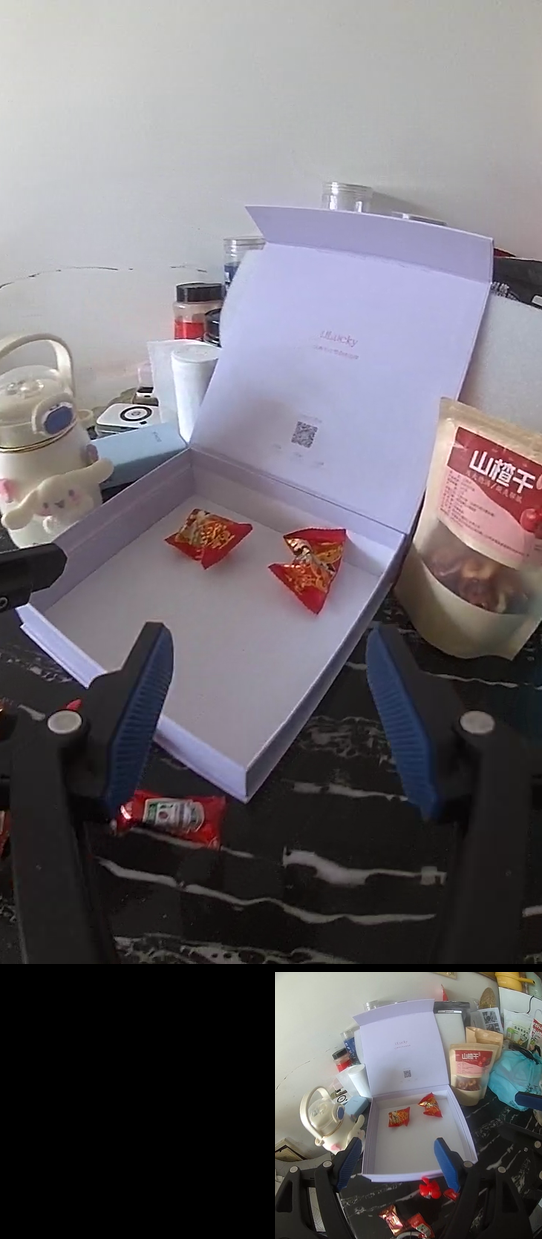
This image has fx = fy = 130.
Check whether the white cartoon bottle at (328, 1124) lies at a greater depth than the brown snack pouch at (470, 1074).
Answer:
No
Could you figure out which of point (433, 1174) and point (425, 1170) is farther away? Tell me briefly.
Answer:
Probably point (425, 1170).
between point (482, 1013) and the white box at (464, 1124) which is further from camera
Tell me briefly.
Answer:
Point (482, 1013) is further away.
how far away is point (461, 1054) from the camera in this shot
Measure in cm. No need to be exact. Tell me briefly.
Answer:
Close to 26 cm.
